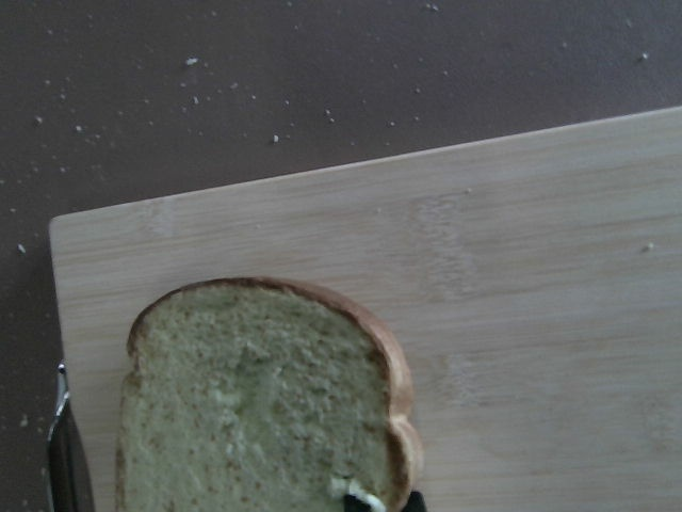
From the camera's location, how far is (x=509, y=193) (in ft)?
0.608

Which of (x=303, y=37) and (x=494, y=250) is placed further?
(x=303, y=37)

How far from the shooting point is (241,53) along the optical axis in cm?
25.7

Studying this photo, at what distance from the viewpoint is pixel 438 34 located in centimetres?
23.2

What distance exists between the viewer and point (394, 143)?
0.235 m

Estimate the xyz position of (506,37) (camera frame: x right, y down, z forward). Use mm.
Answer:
(75, -98, 224)

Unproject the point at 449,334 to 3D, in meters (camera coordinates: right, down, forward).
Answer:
(0.041, 0.031, 0.189)

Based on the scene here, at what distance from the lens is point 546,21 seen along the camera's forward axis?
220 mm

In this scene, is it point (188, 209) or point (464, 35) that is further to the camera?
point (464, 35)

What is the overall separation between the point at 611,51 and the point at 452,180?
0.319 ft

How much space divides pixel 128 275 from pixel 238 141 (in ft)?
0.289

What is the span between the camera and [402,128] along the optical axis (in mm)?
234

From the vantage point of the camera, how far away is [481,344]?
186mm

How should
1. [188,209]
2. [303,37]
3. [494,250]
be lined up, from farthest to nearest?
[303,37] > [188,209] > [494,250]

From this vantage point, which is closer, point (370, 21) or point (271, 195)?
point (271, 195)

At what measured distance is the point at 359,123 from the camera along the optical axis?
0.787 feet

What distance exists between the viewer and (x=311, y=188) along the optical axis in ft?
0.653

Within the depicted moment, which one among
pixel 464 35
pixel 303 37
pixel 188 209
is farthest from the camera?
pixel 303 37

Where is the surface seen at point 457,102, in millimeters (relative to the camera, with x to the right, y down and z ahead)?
(53, -70, 228)

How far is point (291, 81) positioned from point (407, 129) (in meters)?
0.065

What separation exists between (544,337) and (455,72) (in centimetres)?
12.6

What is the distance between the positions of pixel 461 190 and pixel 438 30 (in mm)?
92

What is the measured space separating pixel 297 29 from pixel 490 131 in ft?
0.363
